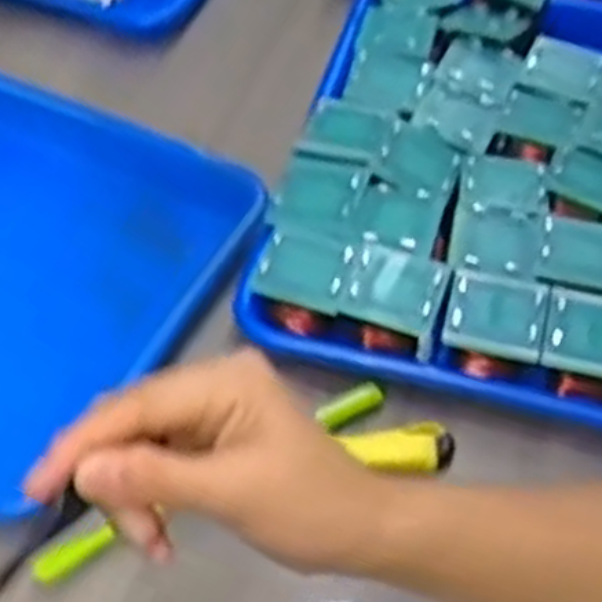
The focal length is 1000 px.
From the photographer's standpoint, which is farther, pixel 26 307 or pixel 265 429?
pixel 26 307

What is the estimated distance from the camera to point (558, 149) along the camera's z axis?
575 millimetres

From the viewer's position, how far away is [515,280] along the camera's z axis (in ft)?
1.648

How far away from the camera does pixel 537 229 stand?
1.777 feet

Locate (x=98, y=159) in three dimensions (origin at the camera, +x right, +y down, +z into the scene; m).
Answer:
(-0.121, -0.084, 0.606)

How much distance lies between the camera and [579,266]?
514 mm

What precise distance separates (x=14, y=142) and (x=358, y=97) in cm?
21.4

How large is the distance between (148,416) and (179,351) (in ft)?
0.978

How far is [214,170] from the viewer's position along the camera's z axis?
586 millimetres

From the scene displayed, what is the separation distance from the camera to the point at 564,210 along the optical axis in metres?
0.545

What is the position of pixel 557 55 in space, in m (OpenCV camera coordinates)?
(0.154, -0.146, 0.621)

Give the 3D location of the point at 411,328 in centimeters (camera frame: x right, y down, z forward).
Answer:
(5.4, 1.4, 48.9)

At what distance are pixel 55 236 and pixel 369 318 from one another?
0.214m

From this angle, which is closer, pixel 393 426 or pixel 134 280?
pixel 393 426

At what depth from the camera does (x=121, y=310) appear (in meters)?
0.599

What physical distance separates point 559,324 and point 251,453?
0.737 ft

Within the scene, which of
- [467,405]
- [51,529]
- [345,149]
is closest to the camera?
[51,529]

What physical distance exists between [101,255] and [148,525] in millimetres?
313

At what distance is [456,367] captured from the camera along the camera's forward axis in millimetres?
498

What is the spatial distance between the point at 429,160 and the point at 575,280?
0.357 feet

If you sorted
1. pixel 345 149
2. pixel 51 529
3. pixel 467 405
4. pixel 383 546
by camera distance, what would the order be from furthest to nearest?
pixel 345 149 → pixel 467 405 → pixel 383 546 → pixel 51 529

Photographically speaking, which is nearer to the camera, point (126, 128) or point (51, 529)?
point (51, 529)

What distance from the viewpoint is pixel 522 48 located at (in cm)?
62.7
